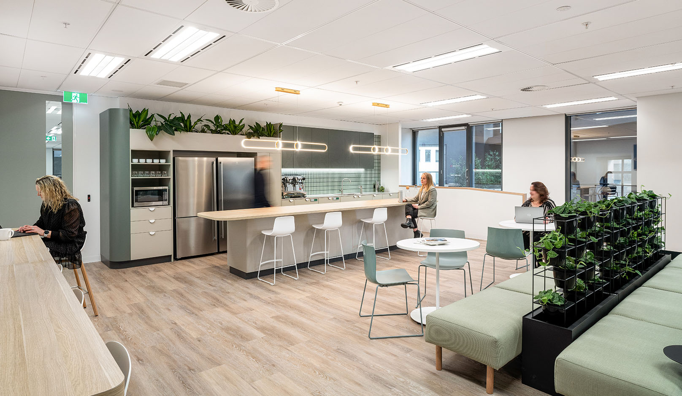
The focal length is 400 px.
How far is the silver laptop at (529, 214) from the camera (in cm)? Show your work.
Opposite edges: (514, 214), (544, 215)
True span ≈ 36.4 cm
Span in the image = √((544 - 514)² + (215 - 214)²) = 30 px
Distance from the camera = focal length × true span / span in the image = 400 × 36.4 / 30 = 485.3 cm
